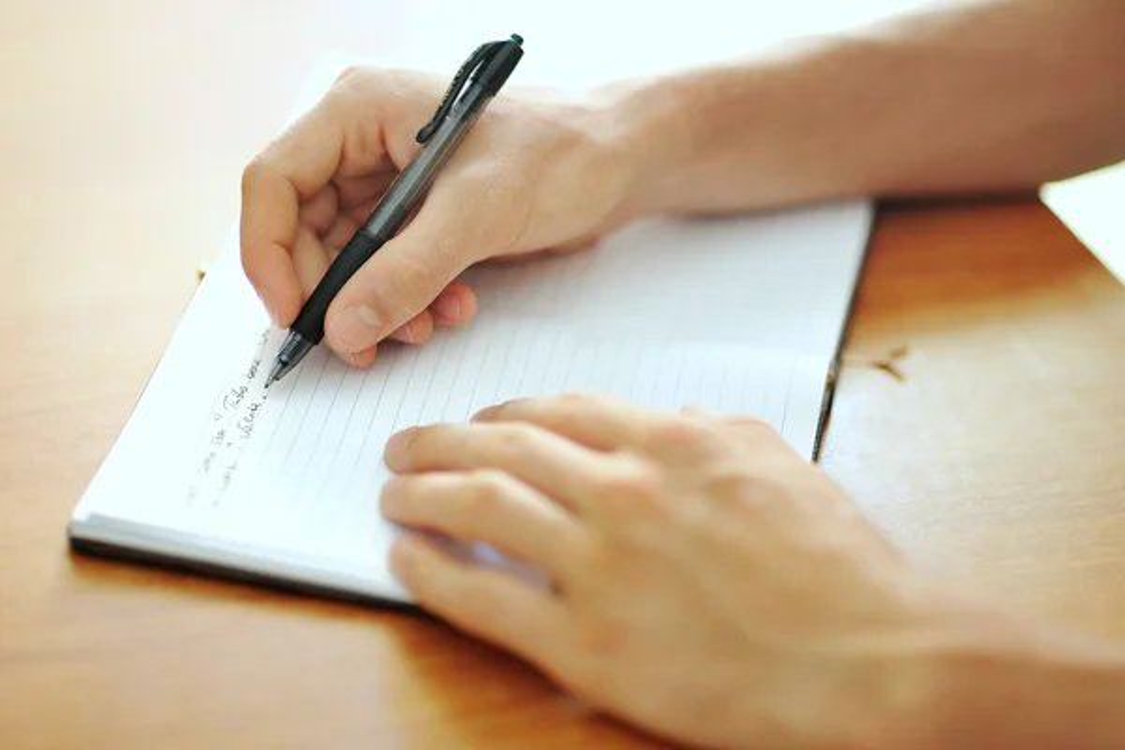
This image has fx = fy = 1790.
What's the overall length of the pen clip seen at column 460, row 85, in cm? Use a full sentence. The object referred to as the pen clip seen at column 460, row 85 is roughly 4.2 centimetres long.
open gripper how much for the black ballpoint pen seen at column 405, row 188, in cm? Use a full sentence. The physical width of the black ballpoint pen seen at column 405, row 188 comes out to 1.0 centimetres.
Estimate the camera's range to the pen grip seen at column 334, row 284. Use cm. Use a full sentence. From the viewpoint of this photo, the pen grip seen at column 334, row 284 is 54.3 centimetres away.
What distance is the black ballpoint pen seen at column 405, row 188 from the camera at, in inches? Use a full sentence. The black ballpoint pen seen at column 405, row 188 is at a depth of 22.0 inches.
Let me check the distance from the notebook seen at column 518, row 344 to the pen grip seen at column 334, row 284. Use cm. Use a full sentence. The straight-line distance between the notebook seen at column 518, row 344 and the pen grip seen at column 334, row 284 is 6.1 centimetres.
